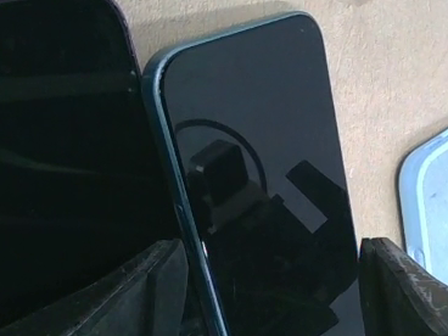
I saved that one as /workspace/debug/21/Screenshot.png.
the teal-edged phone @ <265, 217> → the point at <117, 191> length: 5.3 cm
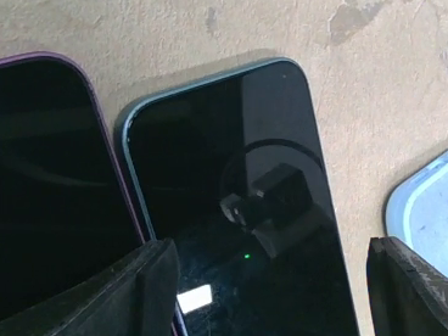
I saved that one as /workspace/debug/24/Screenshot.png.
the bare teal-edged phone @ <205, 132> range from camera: 16.1 cm
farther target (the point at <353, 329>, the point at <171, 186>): the point at <353, 329>
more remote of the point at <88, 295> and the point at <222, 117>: the point at <222, 117>
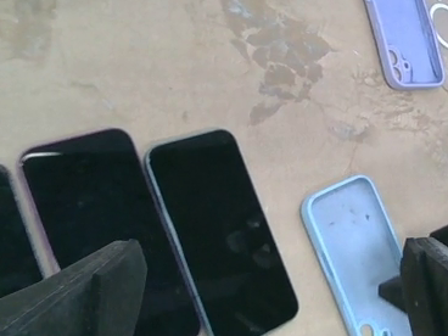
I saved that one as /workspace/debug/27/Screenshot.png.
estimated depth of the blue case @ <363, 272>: 41.2 cm
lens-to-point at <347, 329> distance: 39.5 cm
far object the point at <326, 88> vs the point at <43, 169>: the point at <326, 88>
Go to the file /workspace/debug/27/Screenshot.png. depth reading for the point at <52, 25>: 35.8 cm
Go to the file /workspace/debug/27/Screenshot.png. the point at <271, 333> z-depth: 36.8 cm
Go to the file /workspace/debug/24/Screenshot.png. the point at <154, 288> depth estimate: 13.0 cm
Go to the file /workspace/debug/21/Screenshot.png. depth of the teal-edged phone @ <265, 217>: 17.6 cm
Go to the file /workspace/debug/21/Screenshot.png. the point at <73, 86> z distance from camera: 13.5 cm
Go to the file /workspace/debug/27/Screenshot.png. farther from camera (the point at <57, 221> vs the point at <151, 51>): the point at <151, 51>
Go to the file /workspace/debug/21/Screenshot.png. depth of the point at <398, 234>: 23.2 cm
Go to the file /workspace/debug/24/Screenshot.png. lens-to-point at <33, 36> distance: 13.8 cm
